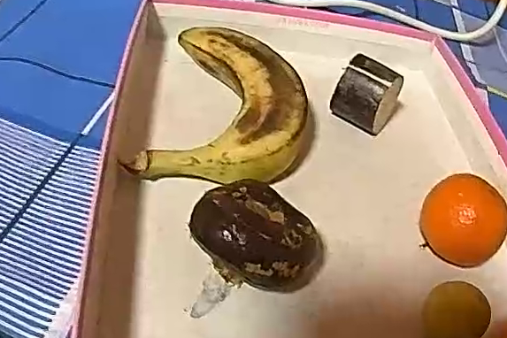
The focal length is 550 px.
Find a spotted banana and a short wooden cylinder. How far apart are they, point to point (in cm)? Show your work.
Spotted banana: at (257, 108), depth ≈ 24.4 cm
Short wooden cylinder: at (367, 92), depth ≈ 26.3 cm
Offset across the image ≈ 5.6 cm
Depth offset = 26.3 - 24.4 = 1.9 cm
Distance = √(offset across the image² + depth offset²) = √(5.6² + 1.9²) = 5.9 cm
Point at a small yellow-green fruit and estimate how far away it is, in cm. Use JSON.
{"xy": [456, 316], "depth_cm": 18.9}
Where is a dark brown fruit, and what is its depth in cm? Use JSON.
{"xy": [257, 236], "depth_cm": 18.1}
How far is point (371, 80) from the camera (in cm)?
26.2
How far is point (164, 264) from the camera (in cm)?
20.4
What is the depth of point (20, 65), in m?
0.282
